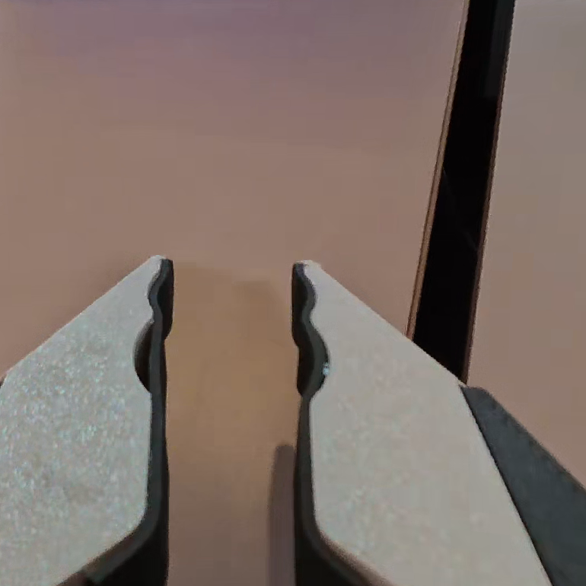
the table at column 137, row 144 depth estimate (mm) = 275
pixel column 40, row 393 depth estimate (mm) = 88
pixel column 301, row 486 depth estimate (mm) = 77
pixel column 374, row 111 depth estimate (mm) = 261
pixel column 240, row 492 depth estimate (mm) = 189
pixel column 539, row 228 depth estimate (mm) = 221
